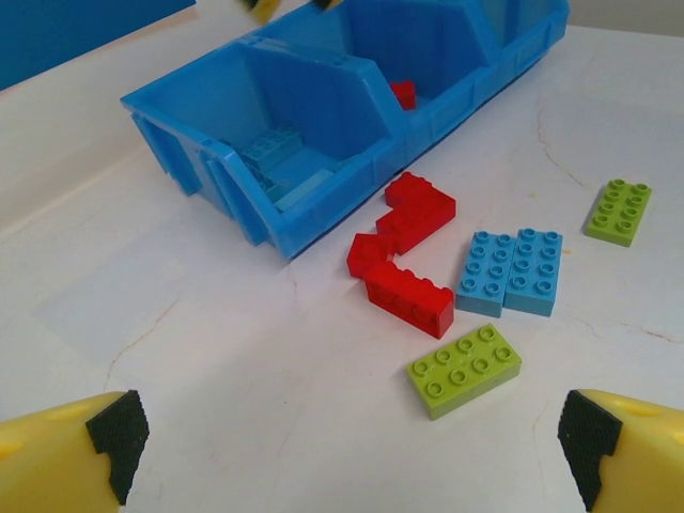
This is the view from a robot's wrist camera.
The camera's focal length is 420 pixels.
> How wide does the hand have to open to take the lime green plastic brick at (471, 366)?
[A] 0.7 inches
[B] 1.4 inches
[B] 1.4 inches
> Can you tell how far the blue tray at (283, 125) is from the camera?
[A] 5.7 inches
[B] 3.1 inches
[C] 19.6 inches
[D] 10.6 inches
[C] 19.6 inches
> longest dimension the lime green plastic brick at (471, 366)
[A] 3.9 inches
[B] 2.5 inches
[B] 2.5 inches
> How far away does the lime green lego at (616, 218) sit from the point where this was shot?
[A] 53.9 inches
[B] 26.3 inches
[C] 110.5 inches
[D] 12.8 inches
[D] 12.8 inches
